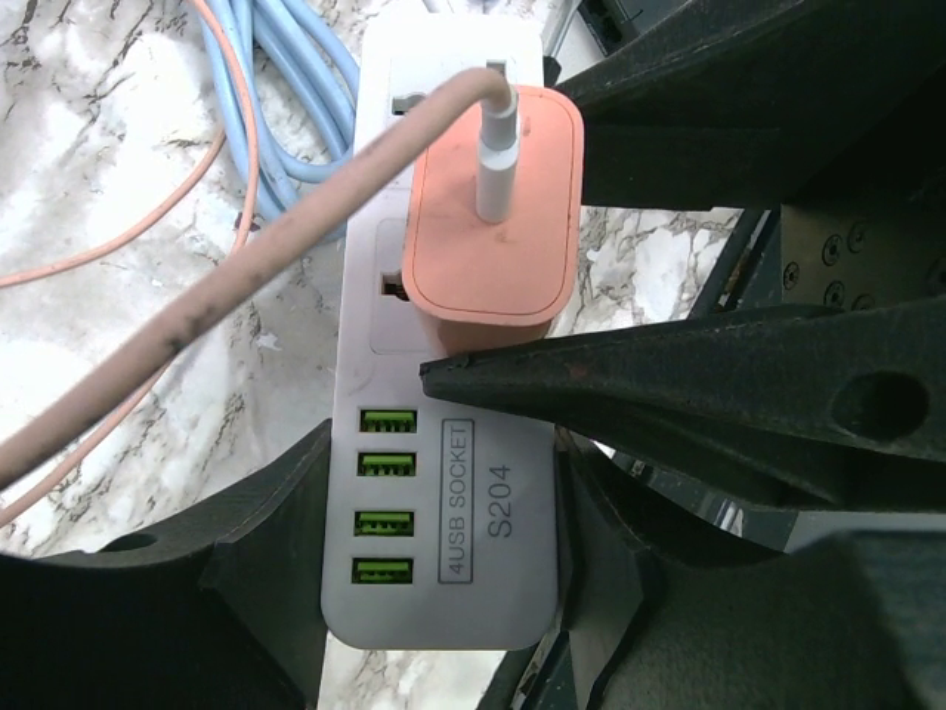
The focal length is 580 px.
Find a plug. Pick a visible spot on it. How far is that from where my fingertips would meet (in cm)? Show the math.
Where the fingertips would meet: pixel (451, 435), depth ≈ 14.9 cm
Plug: pixel (491, 243), depth ≈ 9.1 cm
Ahead = object depth - fingertip depth = 9.1 - 14.9 = -5.8 cm
Right of the fingertips ≈ 0.9 cm
Down from the fingertips ≈ -3.7 cm
Total distance = √(ahead² + right² + down²) = √((-5.8)² + 0.9² + (-3.7)²) = 6.9 cm
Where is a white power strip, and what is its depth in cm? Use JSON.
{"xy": [441, 516], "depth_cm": 12.1}
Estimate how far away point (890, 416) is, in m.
0.066
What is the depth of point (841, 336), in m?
0.069
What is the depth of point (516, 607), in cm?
11.7
